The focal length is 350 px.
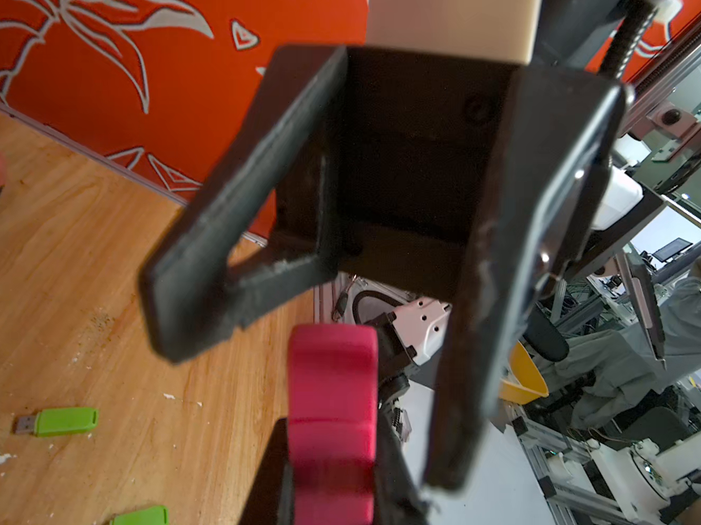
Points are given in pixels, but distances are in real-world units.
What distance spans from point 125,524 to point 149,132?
0.524 m

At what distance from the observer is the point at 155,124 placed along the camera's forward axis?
572 mm

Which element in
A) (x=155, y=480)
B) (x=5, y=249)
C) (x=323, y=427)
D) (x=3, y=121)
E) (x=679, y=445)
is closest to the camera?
(x=323, y=427)

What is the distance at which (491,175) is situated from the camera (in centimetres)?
7.7

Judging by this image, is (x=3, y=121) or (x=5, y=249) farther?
(x=3, y=121)

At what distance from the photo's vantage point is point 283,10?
495mm

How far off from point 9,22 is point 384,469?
73.0 centimetres

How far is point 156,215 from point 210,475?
348 mm

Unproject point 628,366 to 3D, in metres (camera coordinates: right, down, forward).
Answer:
(1.637, 0.562, 2.213)

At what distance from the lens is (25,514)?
267 millimetres

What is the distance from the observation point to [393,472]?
7.7 centimetres

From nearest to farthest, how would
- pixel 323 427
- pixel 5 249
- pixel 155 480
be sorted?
1. pixel 323 427
2. pixel 155 480
3. pixel 5 249

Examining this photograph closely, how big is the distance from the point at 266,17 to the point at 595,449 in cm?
109.6

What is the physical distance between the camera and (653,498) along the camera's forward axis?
818 millimetres

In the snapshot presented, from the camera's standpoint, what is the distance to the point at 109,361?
364 millimetres

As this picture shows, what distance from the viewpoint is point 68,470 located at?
0.296 m

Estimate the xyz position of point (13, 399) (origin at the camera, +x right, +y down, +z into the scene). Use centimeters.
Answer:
(-28.7, 10.9, 29.8)

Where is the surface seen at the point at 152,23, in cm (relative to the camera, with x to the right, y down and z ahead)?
(-29.2, -33.1, 48.7)

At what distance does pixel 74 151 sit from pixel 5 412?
1.199 ft

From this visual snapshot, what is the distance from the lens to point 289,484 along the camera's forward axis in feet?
0.253

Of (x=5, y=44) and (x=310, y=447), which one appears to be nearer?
(x=310, y=447)

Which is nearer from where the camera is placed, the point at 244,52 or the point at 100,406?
the point at 100,406

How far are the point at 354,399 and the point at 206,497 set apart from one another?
35.5cm
